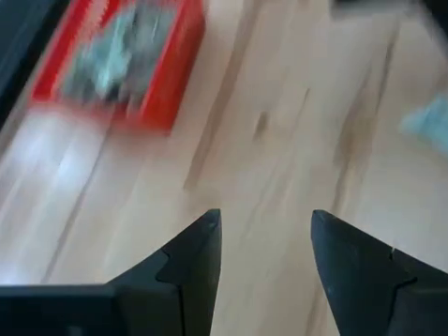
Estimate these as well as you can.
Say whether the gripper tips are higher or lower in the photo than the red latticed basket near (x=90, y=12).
In the photo, the gripper tips appear lower than the red latticed basket near (x=90, y=12).
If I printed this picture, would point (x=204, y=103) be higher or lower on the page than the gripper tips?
Point (x=204, y=103) is higher in the picture.
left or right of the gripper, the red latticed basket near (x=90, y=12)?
Left, no doubt.
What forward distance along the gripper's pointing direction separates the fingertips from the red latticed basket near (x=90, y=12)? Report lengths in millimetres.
214 mm more.
